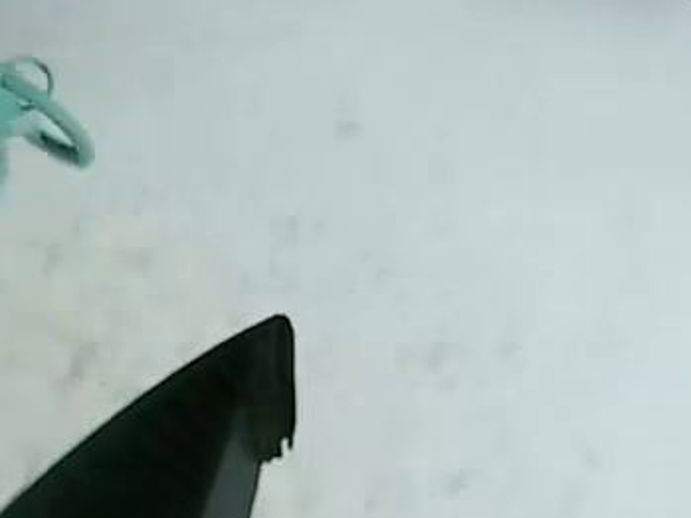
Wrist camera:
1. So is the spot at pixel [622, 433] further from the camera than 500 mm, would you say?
No.
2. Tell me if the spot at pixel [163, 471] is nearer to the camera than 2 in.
No.
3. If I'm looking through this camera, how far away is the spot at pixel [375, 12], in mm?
377 mm.
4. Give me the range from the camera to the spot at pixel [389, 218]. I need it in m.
0.363 m.
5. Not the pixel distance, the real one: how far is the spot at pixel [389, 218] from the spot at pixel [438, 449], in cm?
9.3 cm.
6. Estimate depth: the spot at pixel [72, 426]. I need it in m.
0.320 m.
